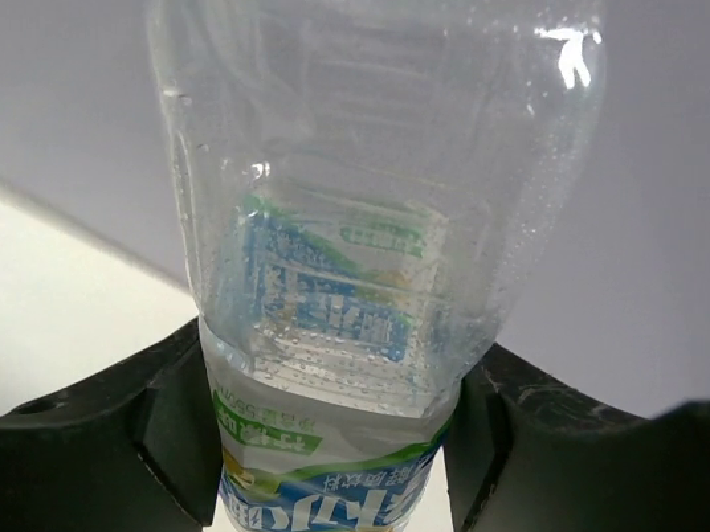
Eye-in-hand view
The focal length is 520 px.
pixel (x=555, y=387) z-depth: 3.4 inches.
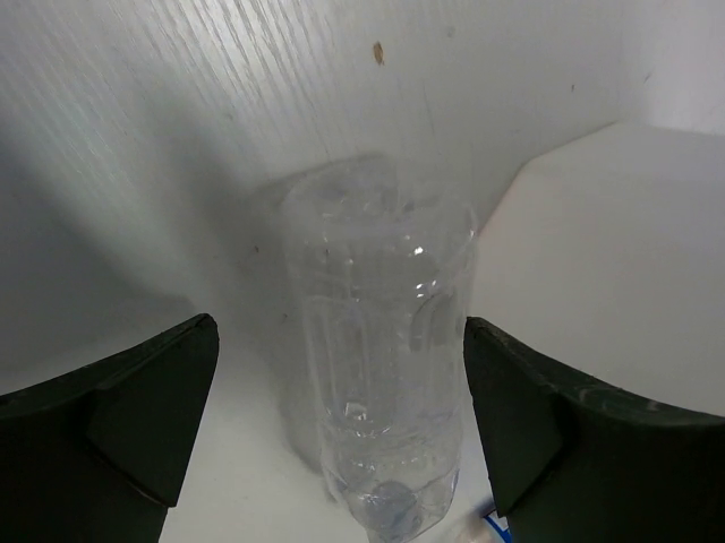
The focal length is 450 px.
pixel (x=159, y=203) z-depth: 5.4 inches.
